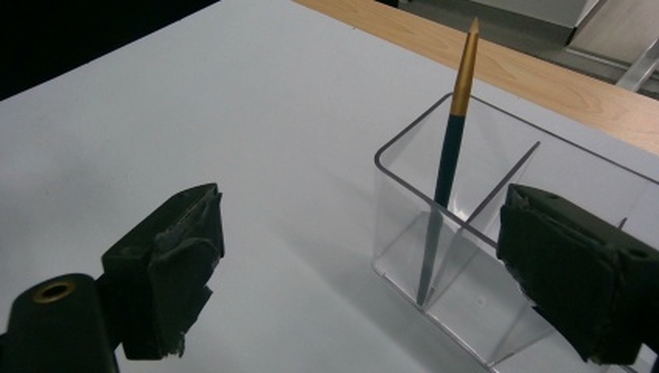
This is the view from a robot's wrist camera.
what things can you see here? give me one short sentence there's a clear divided container with a thin dark teal and gold stick in it, on a pale surface with a wooden edge, plus two black gripper fingers.
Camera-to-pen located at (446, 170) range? approx. 6.5 in
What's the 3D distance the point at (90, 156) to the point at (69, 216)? approx. 2.5 in
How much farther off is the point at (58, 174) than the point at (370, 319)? approx. 3.6 in
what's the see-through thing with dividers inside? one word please organizer
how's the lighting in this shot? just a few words a bit dim, with soft shadows
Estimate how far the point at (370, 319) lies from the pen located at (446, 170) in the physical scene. approx. 3.8 in
